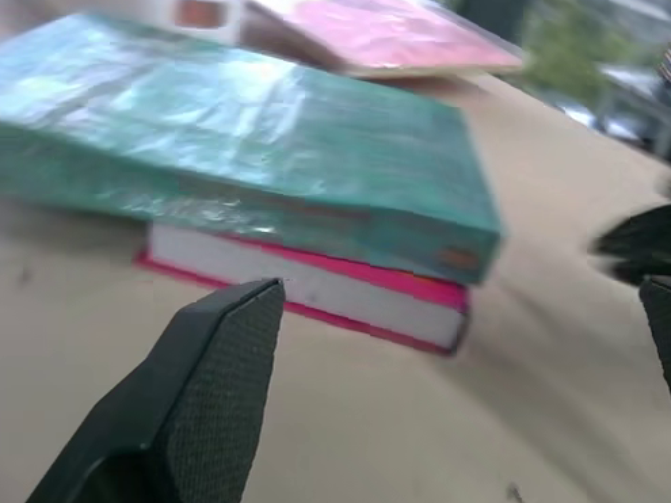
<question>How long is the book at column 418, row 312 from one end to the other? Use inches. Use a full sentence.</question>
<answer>The span of the book at column 418, row 312 along its longest direction is 5.7 in.</answer>
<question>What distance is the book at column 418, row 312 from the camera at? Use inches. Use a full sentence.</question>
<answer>The image puts the book at column 418, row 312 at a depth of 9.4 in.</answer>
